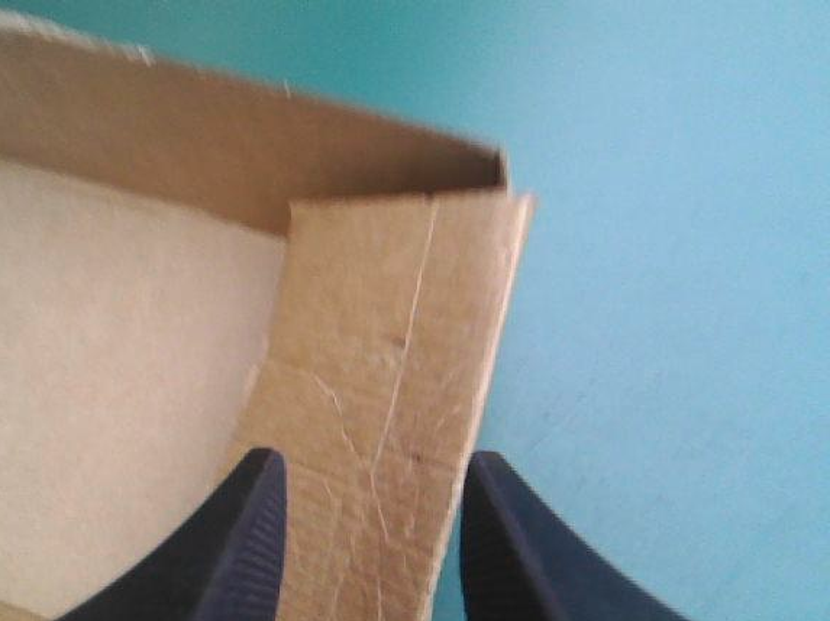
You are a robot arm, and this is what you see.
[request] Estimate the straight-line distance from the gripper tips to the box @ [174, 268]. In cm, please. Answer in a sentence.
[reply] The gap between the jaw tips and the box is about 20.4 centimeters.
